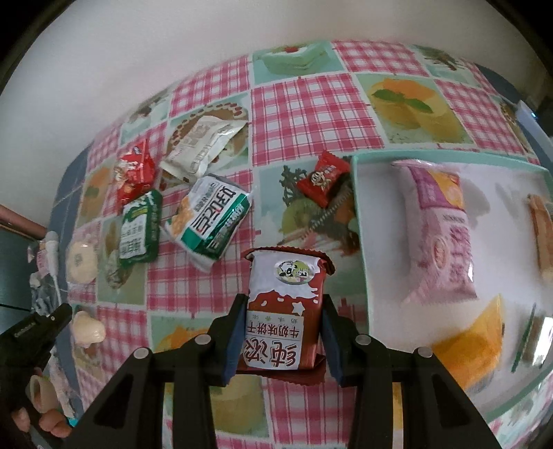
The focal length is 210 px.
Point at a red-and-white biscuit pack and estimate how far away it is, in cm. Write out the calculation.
Position in the image: (287, 278)
Endpoints: (247, 308), (321, 308)
Size in the image = 321 - 247 = 74 px
Actual size ≈ 3.8 cm
Depth = focal length * actual size / size in the image = 210 * 3.8 / 74 = 10.8 cm
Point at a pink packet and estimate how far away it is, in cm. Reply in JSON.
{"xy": [440, 253], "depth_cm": 9.7}
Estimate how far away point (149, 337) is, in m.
0.168
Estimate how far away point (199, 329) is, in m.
0.158
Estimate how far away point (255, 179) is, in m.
0.179
